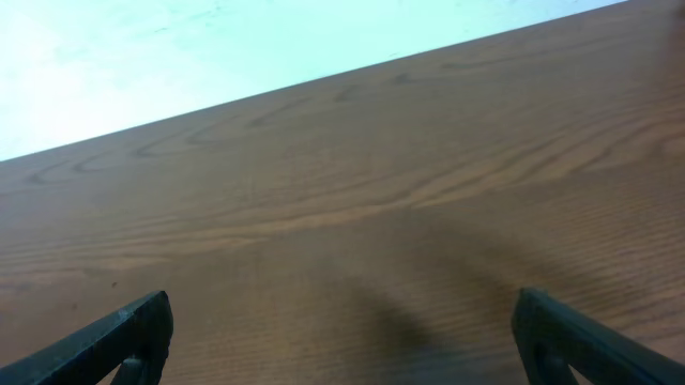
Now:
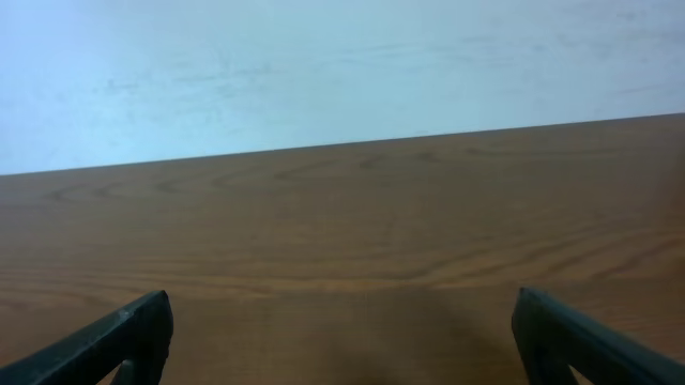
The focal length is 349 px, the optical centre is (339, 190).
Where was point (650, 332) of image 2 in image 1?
[621, 215]
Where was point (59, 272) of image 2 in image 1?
[56, 250]
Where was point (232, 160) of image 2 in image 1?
[206, 115]
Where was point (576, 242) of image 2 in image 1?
[554, 141]
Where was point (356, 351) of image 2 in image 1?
[347, 276]
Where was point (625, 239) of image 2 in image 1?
[602, 131]
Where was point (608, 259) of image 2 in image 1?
[585, 153]
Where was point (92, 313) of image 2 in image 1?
[95, 282]
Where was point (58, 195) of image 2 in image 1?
[38, 178]
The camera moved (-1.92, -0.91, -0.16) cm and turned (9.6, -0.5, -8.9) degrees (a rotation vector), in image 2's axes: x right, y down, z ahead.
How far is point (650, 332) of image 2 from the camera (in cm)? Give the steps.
Same point in image 1: (621, 215)
Lens distortion: small
Without the rotation = (621, 215) rotated by (-9.6, 0.5, 8.9) degrees = (625, 321)
Parallax in x = 625 − 650 = -25 px
Pixels from centre = 625 − 339 = 286 px
Depth = (focal length × move right − pixels from centre × move ahead) / parallax = (349 × (-1.92) − 286 × (-0.16)) / (-25) = (-670.08 − (-45.76)) / (-25) = -624.32 / (-25) = 25.0 cm
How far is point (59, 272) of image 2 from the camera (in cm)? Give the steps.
Same point in image 1: (56, 250)
Lens distortion: small
Without the rotation = (56, 250) rotated by (-9.6, 0.5, 8.9) degrees = (41, 265)
Parallax in x = 41 − 59 = -18 px
Pixels from centre = 41 − 339 = -298 px
Depth = (focal length × move right − pixels from centre × move ahead) / parallax = (349 × (-1.92) − (-298) × (-0.16)) / (-18) = (-670.08 − 47.68) / (-18) = -717.76 / (-18) = 39.9 cm
